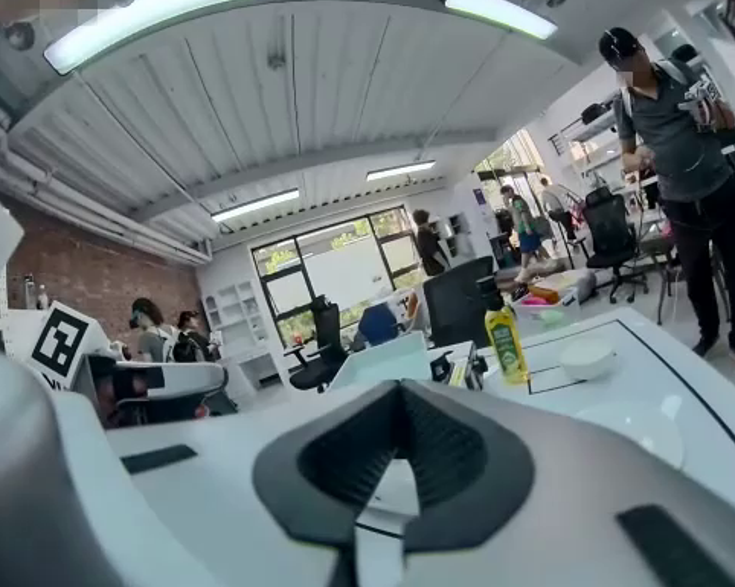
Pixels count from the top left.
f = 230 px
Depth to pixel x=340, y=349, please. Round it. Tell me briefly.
About 2.2 metres.
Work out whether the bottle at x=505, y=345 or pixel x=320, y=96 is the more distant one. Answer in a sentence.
The farther one is pixel x=320, y=96.
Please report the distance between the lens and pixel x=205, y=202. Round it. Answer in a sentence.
Pixel x=205, y=202 sits about 2.7 metres away.
